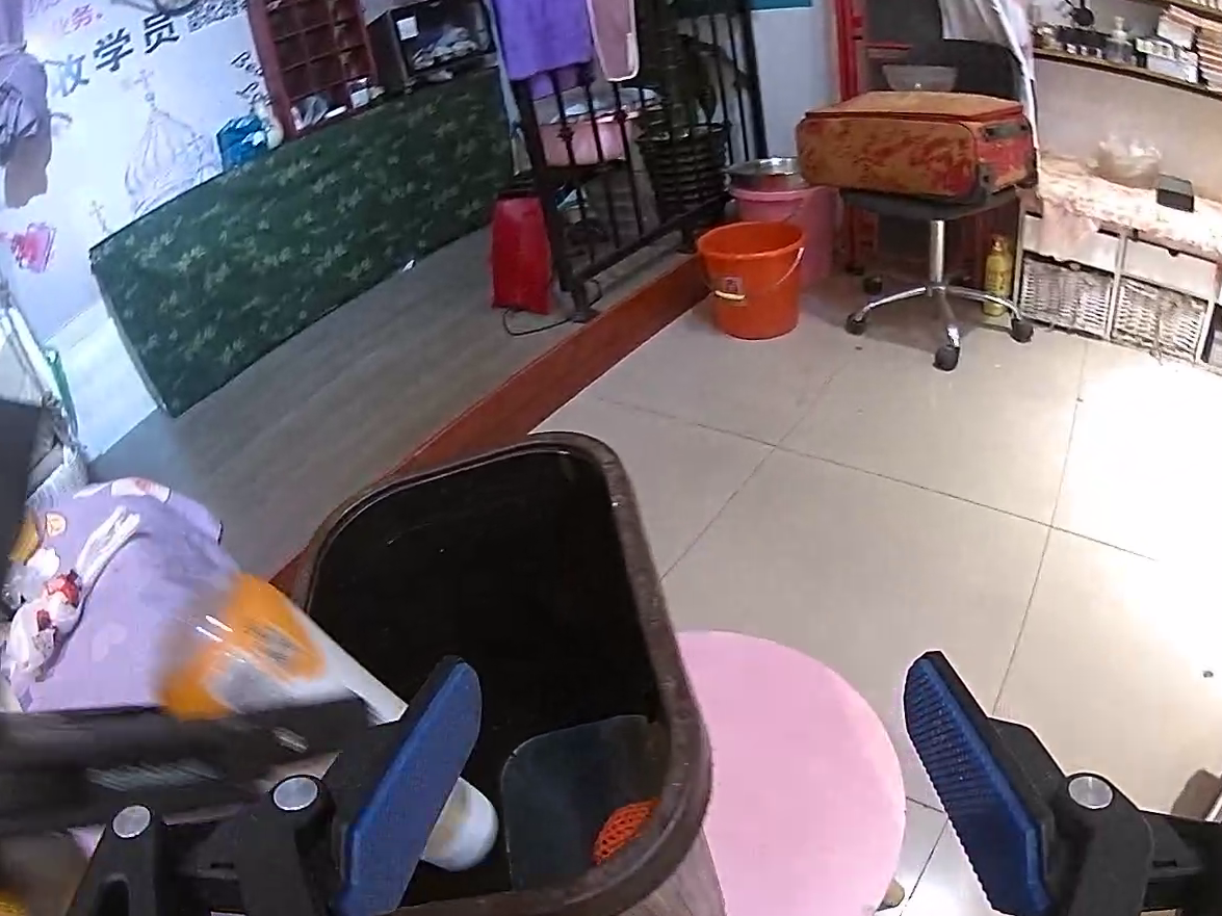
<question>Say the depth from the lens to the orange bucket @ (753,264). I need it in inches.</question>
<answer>60.0in</answer>
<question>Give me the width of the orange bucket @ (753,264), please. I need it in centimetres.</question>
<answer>24.1cm</answer>
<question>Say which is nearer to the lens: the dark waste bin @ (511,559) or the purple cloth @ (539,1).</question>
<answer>The dark waste bin</answer>
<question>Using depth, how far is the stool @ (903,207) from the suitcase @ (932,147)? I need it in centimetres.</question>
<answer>16.7cm</answer>
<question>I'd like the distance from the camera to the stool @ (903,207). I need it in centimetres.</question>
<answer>127.7cm</answer>
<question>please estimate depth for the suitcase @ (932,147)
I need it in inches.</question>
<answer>44.9in</answer>
